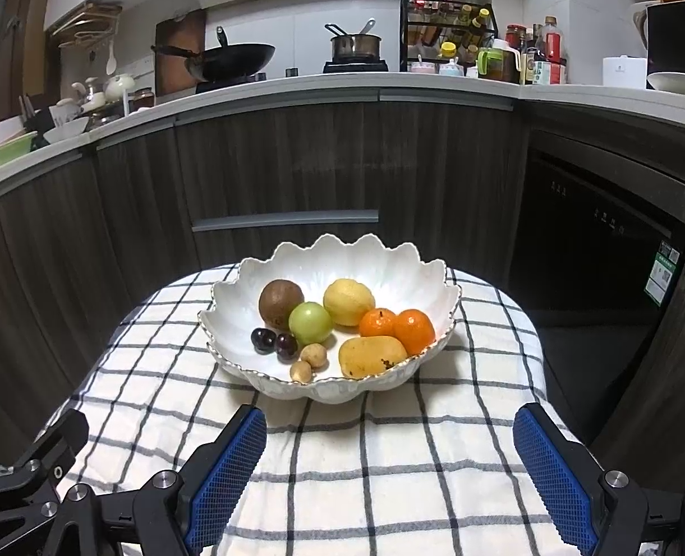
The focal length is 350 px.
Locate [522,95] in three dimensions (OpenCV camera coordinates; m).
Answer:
(0.436, -0.484, 0.708)

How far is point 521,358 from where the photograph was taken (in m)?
0.34

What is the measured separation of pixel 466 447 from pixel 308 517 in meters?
0.15

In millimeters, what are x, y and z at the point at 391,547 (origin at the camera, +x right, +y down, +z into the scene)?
(28, 188, 187)

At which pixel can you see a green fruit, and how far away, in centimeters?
(311, 323), 36.4 centimeters

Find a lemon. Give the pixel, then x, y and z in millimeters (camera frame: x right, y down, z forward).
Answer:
(348, 302), at (7, 27, 384)

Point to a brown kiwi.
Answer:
[280,303]

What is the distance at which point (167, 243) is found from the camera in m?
1.06

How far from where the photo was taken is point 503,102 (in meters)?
0.76

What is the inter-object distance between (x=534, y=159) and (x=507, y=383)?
669mm

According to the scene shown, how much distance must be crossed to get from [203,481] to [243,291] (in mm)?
377

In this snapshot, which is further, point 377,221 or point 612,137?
point 377,221

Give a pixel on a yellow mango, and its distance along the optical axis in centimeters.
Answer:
(373, 356), 30.7 centimeters

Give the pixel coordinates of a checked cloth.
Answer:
(384, 485)

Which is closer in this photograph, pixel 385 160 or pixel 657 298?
pixel 657 298

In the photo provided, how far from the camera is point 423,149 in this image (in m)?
0.86

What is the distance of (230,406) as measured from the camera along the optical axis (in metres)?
0.32

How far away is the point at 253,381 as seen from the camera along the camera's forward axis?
0.909 feet

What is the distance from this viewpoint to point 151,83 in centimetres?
126.2

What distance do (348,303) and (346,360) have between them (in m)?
0.08

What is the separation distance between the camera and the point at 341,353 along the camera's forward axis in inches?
13.29

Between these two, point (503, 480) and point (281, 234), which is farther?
point (281, 234)

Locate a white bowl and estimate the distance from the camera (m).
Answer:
[356,260], 0.489 m
